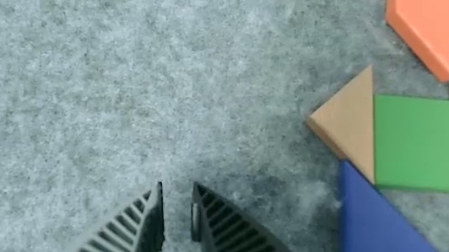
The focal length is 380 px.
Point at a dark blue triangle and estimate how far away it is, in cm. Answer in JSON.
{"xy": [384, 238], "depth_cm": 13.7}
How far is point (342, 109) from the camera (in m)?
0.147
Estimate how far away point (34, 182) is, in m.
0.154
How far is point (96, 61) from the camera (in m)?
0.165
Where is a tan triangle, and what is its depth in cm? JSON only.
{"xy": [350, 120], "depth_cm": 14.6}
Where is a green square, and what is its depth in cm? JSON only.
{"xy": [419, 142], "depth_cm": 14.3}
